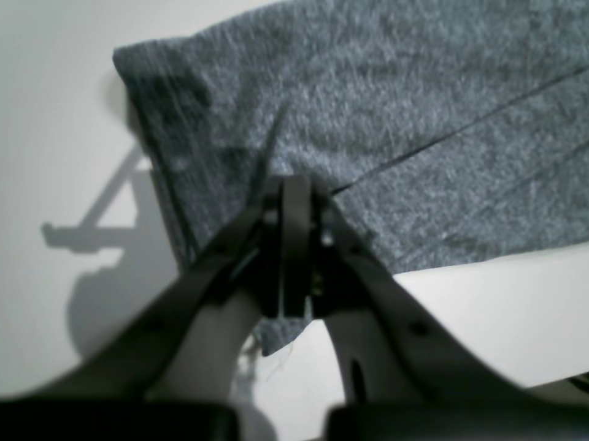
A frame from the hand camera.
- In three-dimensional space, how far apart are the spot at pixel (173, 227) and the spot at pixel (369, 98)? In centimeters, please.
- About 13.3 centimeters.
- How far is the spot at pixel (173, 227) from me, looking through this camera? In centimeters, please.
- Somewhere near 19.5 centimeters.
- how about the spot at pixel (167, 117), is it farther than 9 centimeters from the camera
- yes
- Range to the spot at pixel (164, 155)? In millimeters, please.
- About 189 millimeters.
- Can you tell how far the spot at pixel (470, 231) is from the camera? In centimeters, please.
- Close to 19.9 centimeters.
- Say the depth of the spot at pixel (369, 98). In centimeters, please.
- Maybe 18.6 centimeters.
